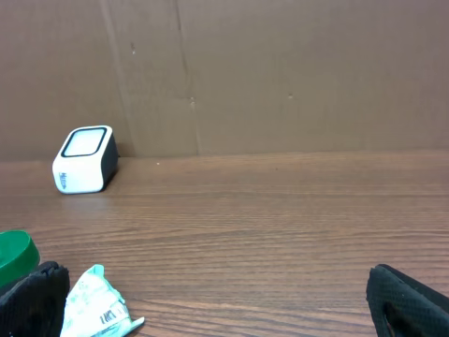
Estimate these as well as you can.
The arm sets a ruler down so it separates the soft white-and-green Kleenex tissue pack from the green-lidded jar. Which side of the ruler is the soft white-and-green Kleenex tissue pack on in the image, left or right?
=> right
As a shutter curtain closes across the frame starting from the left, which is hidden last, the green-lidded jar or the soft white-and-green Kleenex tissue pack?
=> the soft white-and-green Kleenex tissue pack
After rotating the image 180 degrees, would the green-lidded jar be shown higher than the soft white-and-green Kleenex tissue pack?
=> no
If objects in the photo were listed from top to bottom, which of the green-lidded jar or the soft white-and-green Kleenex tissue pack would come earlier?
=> the green-lidded jar
